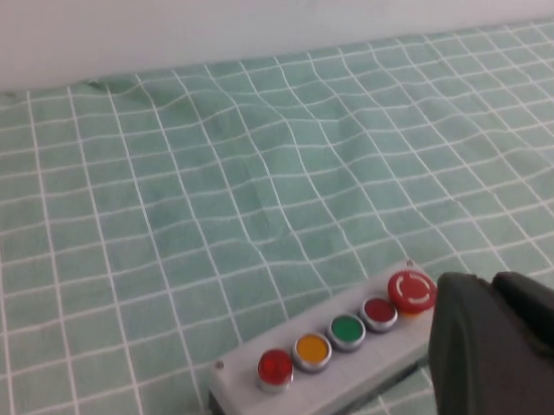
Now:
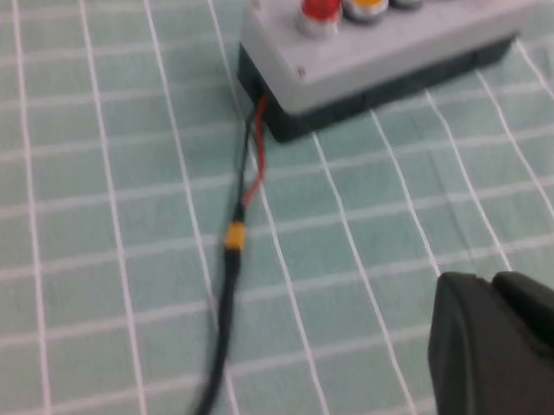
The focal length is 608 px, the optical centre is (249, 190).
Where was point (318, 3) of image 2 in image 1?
[272, 371]
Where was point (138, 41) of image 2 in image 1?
[119, 383]
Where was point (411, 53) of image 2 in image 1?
[358, 391]
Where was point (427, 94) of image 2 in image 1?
[380, 400]
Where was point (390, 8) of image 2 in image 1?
[334, 353]
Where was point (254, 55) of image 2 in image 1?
[221, 404]
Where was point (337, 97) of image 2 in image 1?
out of view
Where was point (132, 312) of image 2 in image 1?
out of view
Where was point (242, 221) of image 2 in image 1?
out of view
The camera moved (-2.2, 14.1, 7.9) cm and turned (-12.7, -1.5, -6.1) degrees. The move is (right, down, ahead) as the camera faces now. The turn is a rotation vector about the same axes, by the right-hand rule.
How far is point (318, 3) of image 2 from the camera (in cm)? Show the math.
Same point in image 1: (272, 371)
Lens distortion: small
Corrected for the turn = (272, 371) rotated by (12.7, 1.5, 6.1) degrees = (275, 234)
Disparity in y = 234 − 3 = 231 px
Pixels from centre = 234 − 190 = 44 px
Depth = (focal length × move down − pixels from centre × move ahead) / disparity = (608 × 14.1 − 44 × 7.9) / 231 = (8572.8 − 347.6) / 231 = 8225.2 / 231 = 35.6 cm
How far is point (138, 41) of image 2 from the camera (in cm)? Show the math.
Same point in image 1: (119, 383)
Lens distortion: small
Corrected for the turn = (119, 383) rotated by (12.7, 1.5, 6.1) degrees = (129, 229)
Disparity in y = 229 − 41 = 188 px
Pixels from centre = 229 − 190 = 39 px
Depth = (focal length × move down − pixels from centre × move ahead) / disparity = (608 × 14.1 − 39 × 7.9) / 188 = (8572.8 − 308.1) / 188 = 8264.7 / 188 = 44.0 cm
